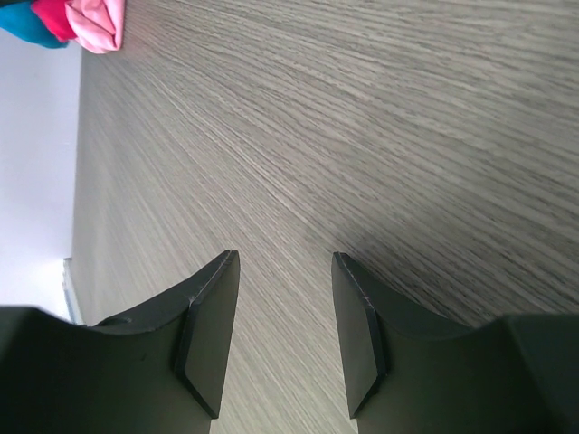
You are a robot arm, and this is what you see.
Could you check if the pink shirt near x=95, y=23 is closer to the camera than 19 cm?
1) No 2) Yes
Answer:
1) No
